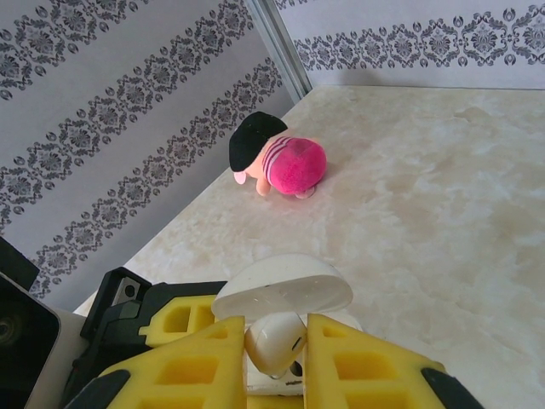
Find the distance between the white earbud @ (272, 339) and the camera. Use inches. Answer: Around 3.1 in
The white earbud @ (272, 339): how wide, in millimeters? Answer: Around 13 mm
